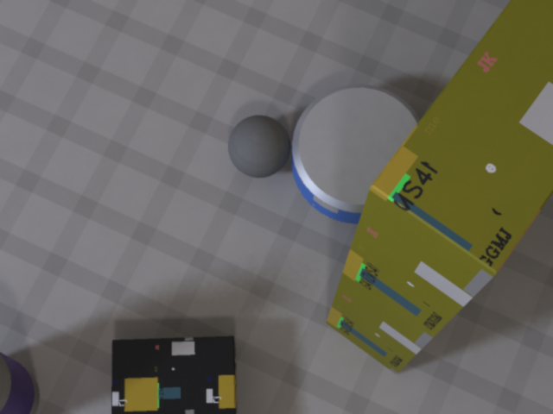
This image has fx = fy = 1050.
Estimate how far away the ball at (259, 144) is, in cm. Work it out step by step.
Actual size ≈ 3.9 cm
Edges: (259, 115), (259, 177)
Size in the image = 177 - 115 = 62 px
Distance = focal length × actual size / size in the image = 1050 × 3.9 / 62 = 66.0 cm
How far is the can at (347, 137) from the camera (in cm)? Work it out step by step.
Actual size ≈ 8.5 cm
Edges: (309, 203), (378, 87)
Size in the image = √((378 - 309)² + (203 - 87)²) = 135 px
Distance = focal length × actual size / size in the image = 1050 × 8.5 / 135 = 66.1 cm
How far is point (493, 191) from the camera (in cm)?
37.2
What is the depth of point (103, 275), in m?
0.663
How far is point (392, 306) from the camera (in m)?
0.503
